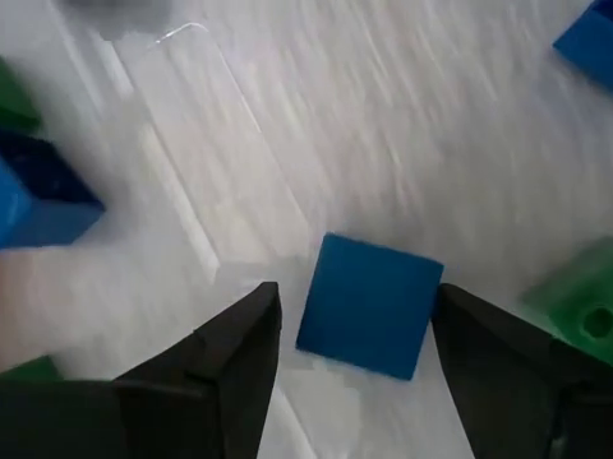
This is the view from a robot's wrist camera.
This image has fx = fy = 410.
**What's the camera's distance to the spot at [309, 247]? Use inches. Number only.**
5.1

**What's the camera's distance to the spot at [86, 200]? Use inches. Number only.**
5.1

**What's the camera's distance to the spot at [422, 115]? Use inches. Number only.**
5.0

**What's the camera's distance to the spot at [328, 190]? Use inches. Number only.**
5.1

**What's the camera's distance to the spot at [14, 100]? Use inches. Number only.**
5.2

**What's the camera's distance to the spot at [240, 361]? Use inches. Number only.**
2.8

